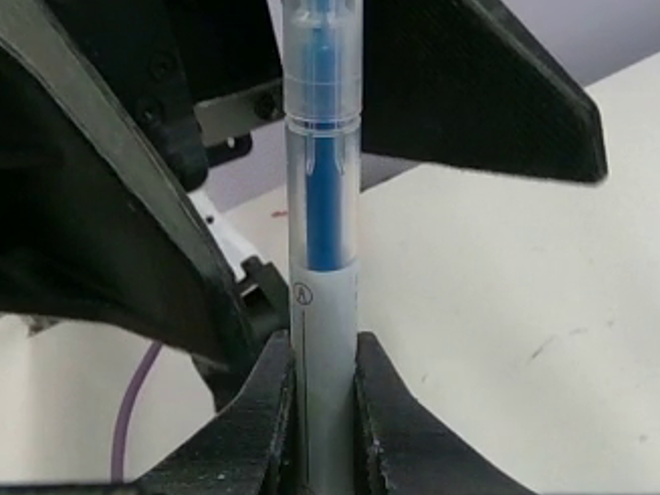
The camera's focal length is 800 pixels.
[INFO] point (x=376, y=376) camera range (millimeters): 121
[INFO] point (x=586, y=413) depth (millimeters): 505
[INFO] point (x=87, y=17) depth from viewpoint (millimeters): 137
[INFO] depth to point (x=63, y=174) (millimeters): 117
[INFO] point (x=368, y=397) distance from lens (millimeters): 113
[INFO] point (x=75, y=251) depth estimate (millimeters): 127
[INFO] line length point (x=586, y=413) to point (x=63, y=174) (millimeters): 453
